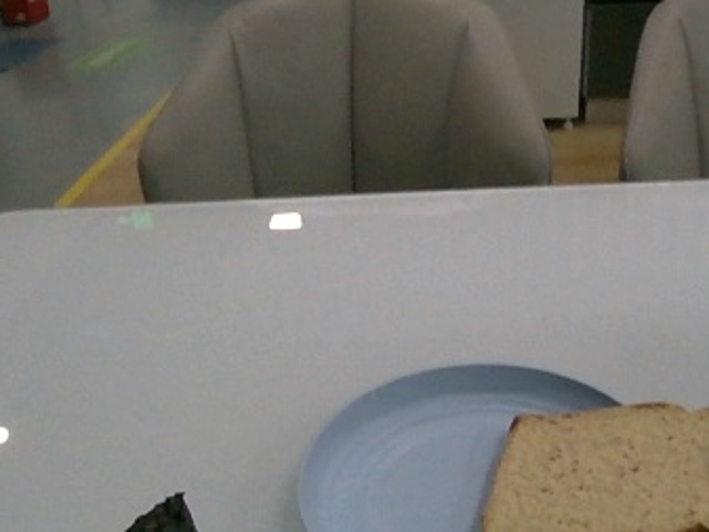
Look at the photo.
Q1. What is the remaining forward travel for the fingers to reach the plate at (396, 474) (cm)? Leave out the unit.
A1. 29.2

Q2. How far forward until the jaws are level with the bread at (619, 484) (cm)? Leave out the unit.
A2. 24.2

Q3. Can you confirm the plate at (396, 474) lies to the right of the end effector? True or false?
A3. false

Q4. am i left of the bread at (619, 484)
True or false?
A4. true

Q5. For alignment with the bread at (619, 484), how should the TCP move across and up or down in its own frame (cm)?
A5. 8.3 to the right and 21.4 down

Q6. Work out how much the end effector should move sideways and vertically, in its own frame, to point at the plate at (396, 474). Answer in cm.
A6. 3.0 to the left and 25.1 down

